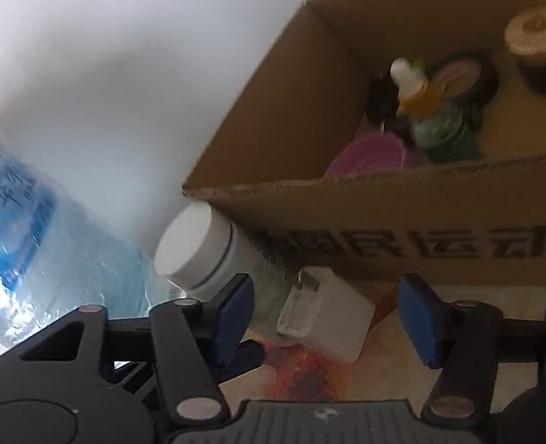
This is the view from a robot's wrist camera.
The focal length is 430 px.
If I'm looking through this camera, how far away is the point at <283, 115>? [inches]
About 13.1 in.
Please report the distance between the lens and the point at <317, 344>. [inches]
About 9.2 in.
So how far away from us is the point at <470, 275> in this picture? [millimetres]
About 206 mm.
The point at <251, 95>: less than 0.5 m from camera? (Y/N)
Y.
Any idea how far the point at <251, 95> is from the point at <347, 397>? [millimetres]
About 218 mm.
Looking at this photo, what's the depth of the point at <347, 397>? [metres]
About 0.239 m.
